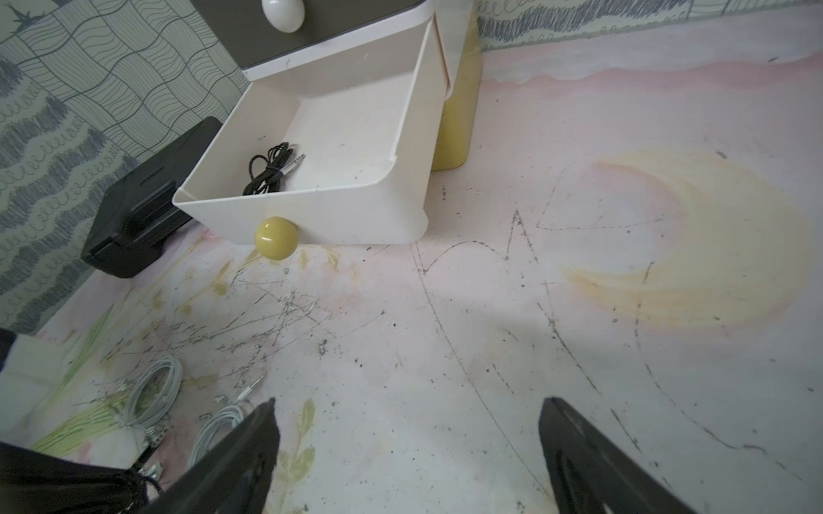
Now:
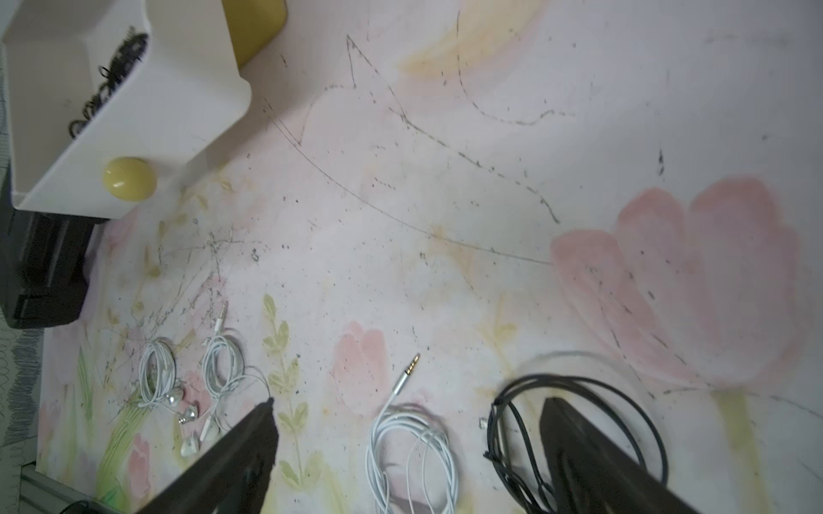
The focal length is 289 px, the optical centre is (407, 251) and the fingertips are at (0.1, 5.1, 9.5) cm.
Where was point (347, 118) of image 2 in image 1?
[486, 282]
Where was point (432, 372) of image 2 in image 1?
out of view
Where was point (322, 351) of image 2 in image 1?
out of view
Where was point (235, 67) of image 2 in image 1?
[422, 199]
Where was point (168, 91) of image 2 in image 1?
[368, 205]
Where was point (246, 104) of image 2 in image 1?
[416, 236]
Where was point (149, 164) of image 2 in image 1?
[299, 232]
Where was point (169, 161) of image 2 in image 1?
[316, 237]
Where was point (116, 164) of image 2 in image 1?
[276, 222]
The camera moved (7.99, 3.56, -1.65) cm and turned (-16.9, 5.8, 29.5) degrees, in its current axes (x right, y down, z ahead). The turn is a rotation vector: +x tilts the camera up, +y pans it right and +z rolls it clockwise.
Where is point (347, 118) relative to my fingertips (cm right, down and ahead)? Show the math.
Match in image 1: (486, 282)
Lens distortion: small
With the camera's turn undone = (486, 282) rotated by (16.9, -5.8, -29.5) degrees = (442, 164)
Parallax in x = 442 - 347 = 95 px
Pixels from centre = 442 - 407 = 35 px
Depth = (focal length * move right - pixels from centre * move ahead) / parallax = (289 * 7.99 - 35 * (-1.65)) / 95 = (2309.11 - (-57.75)) / 95 = 2366.86 / 95 = 24.9 cm
Right of the camera ≈ -5.2 cm
Down from the camera ≈ -10.7 cm
Offset = (right, down, depth) - fingertips = (-5.2, -10.7, 24.9) - (0.1, 5.1, 9.5) = (-5.3, -15.8, 15.4) cm
Between the fingers? no
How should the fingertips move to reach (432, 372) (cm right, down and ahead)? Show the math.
Match in image 1: out of view, so can't triangulate
Depth ≈ 20.4 cm
Right of the camera ≈ 1.8 cm
Down from the camera ≈ 8.0 cm
Offset = (right, down, depth) - fingertips = (1.8, 8.0, 20.4) - (0.1, 5.1, 9.5) = (1.7, 2.9, 10.9) cm
Between the fingers? no
